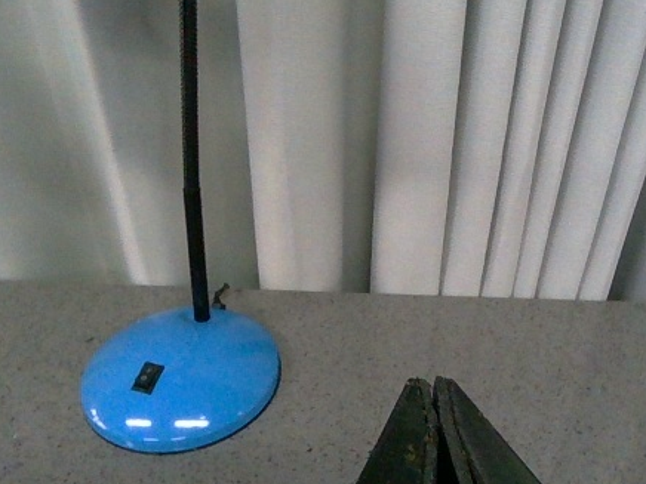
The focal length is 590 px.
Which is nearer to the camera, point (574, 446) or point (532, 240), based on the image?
point (574, 446)

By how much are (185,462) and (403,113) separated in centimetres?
28.1

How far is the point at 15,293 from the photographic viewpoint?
0.54 metres

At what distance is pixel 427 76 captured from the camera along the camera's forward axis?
40.8 cm

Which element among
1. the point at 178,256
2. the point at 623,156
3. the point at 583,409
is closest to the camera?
the point at 583,409

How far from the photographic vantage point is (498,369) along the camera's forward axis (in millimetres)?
438

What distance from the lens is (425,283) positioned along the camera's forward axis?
0.52m

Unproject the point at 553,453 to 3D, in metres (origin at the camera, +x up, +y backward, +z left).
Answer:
(-0.138, -0.368, -0.150)

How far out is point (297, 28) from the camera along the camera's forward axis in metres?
0.41

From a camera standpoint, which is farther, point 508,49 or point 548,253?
point 548,253

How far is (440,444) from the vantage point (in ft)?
0.28

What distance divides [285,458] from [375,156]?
250 millimetres

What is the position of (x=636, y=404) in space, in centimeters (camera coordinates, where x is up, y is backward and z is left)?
(-11.7, -40.3, -22.5)

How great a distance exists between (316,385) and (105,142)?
0.808 ft

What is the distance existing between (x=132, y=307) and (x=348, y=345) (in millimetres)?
193

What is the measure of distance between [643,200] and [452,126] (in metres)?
0.21

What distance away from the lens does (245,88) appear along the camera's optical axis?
451 mm

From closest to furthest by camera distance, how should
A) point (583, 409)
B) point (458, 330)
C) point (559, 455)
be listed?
point (559, 455)
point (583, 409)
point (458, 330)

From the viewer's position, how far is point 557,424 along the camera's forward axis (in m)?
0.39

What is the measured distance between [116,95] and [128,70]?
0.02 metres

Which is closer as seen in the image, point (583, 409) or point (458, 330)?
point (583, 409)

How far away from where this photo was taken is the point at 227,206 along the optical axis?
20.44 inches

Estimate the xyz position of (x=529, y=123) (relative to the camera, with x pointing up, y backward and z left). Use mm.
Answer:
(86, -421, -150)
